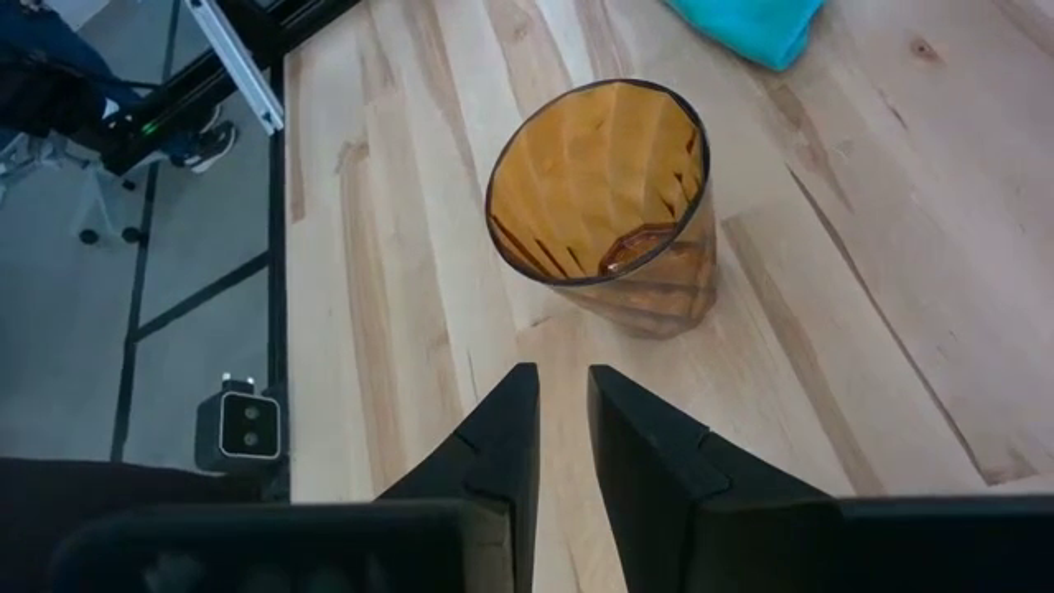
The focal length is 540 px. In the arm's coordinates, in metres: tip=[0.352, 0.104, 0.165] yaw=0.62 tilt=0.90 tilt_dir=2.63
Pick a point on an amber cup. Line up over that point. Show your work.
Amber cup: at (598, 190)
Going straight down, the gripper lands at: (726, 474)
Gap right in the picture ≈ -0.032 m
Gap up in the picture ≈ 0.131 m
Picture right, in the arm's axes = (cos(yaw), sin(yaw)) = (cos(0.62), sin(0.62)) = (0.814, 0.581)
Picture up, in the arm's axes = (-sin(yaw), cos(yaw)) = (-0.581, 0.814)
Move = gap right × picture right + gap up × picture up = -0.032 × (0.814, 0.581) + 0.131 × (-0.581, 0.814) = (-0.102, 0.088) m
New position = tip + move = (0.352, 0.104) + (-0.102, 0.088) = (0.250, 0.192) m
Distance to move = √((-0.102)² + 0.088²) = 0.135 m
Lined up to begin with (within 0.02 m)? 0.135 ≥ 0.02, so no
